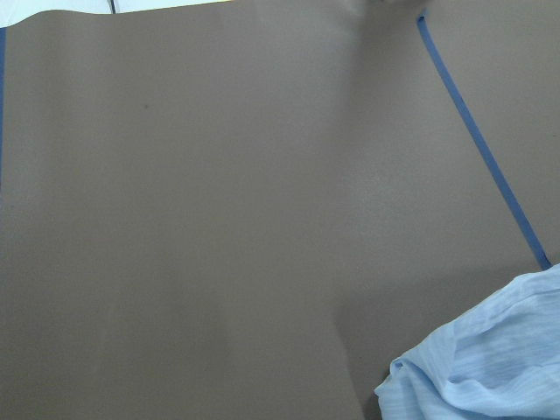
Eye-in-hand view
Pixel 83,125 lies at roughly 337 millimetres from the camera.
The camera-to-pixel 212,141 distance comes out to 340 millimetres.
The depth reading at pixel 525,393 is 266 millimetres.
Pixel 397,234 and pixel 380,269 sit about 32 millimetres from each other.
